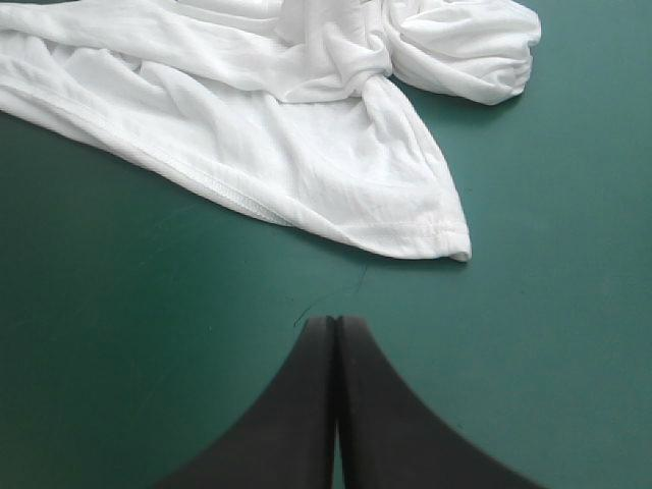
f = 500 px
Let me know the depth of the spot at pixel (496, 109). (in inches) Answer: 12.5 inches from the camera.
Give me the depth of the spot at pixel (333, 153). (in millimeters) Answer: Somewhere near 302 millimeters.
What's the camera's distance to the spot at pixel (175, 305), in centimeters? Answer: Estimated at 25.8 centimeters.
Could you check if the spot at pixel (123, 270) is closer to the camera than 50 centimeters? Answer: Yes
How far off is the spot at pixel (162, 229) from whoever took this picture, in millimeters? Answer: That's 280 millimeters.
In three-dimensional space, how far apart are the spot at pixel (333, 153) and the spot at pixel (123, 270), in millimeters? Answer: Close to 135 millimeters.
